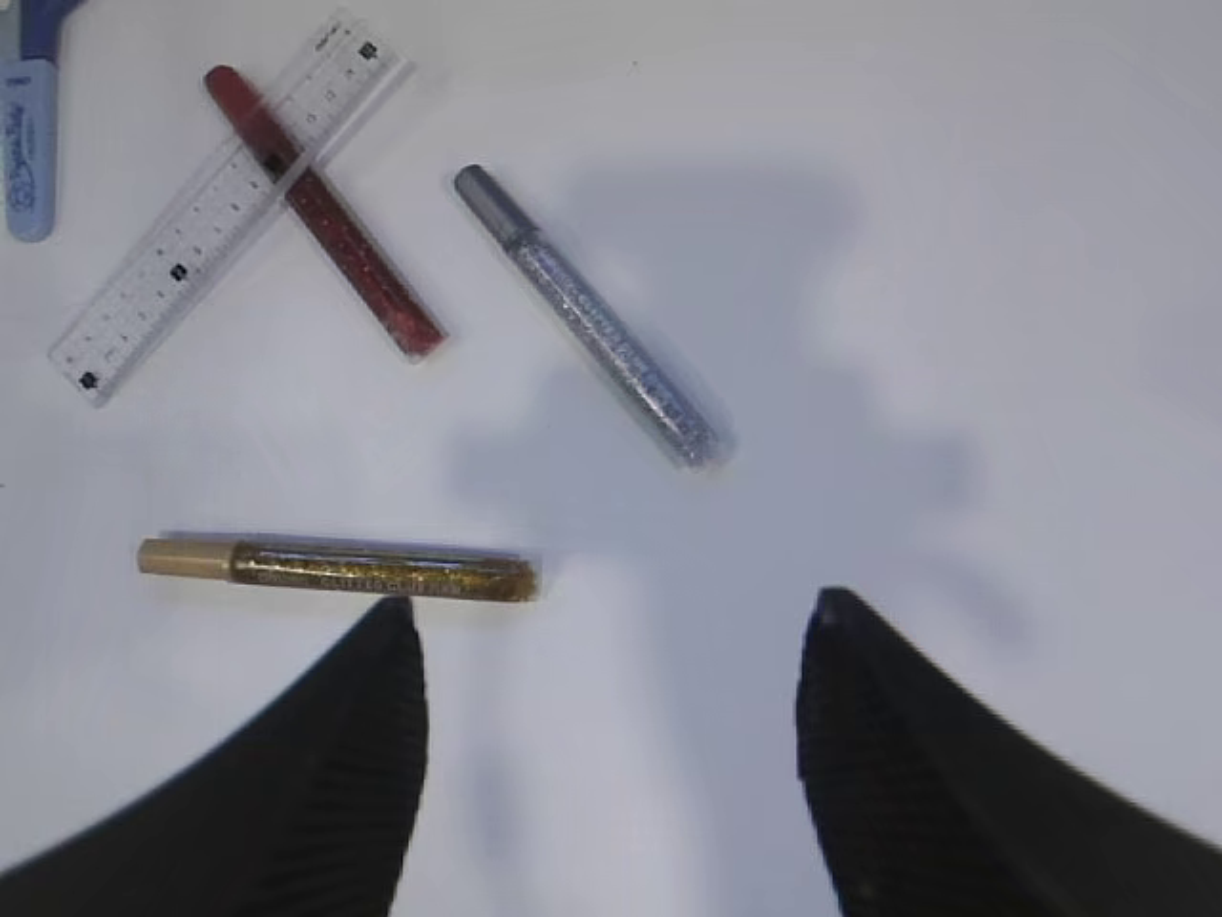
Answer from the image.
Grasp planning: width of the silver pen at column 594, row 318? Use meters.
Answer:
0.015
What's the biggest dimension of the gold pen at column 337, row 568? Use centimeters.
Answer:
13.0
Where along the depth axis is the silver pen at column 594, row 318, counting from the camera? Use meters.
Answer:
0.305
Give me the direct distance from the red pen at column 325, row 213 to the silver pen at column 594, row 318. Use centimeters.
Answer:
10.0
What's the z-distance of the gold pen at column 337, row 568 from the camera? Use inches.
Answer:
11.8
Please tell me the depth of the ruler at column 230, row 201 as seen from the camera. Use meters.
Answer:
0.327
